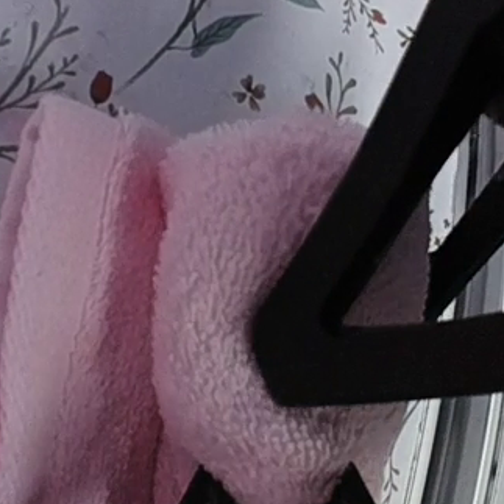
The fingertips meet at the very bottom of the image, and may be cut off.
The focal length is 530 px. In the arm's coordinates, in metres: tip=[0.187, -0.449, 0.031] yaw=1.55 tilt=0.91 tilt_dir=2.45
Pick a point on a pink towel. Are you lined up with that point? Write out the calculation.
Pink towel: at (142, 245)
Where the gripper would land if lowered vertically: (276, 483)
Offset right in the image ≈ -0.022 m
Offset up in the image ≈ 0.046 m
Image right, in the arm's axes = (cos(yaw), sin(yaw)) = (cos(1.55), sin(1.55)) = (0.021, 1.000)
Image up, in the arm's axes = (-sin(yaw), cos(yaw)) = (-1.000, 0.021)
Move = offset right × image right + offset up × image up = -0.022 × (0.021, 1.000) + 0.046 × (-1.000, 0.021) = (-0.046, -0.021) m
Target = tip + move = (0.187, -0.449) + (-0.046, -0.021) = (0.141, -0.470) m
Length of the move = √((-0.046)² + (-0.021)²) = 0.051 m
Lined up (within 0.02 m)? 0.051 ≥ 0.02, so no
